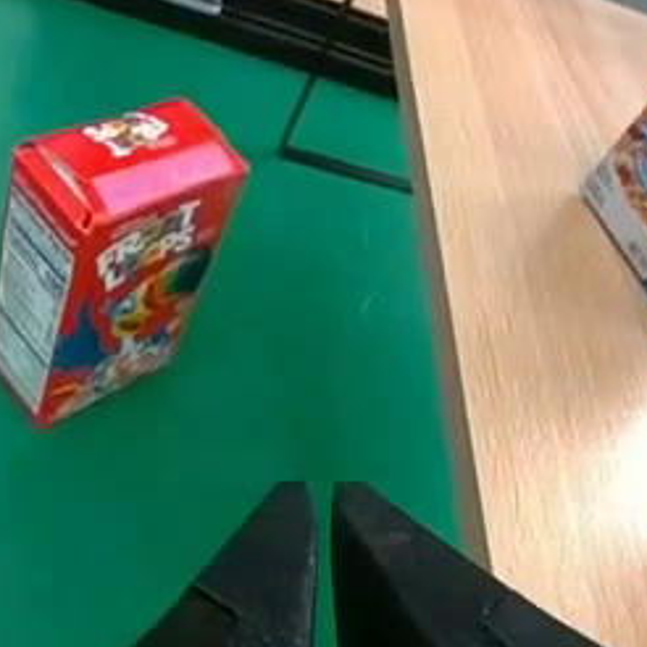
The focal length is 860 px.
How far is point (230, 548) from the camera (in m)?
0.085
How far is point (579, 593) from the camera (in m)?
0.211
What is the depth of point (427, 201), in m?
0.290
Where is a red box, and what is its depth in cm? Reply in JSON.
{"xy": [124, 188], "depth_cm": 27.2}
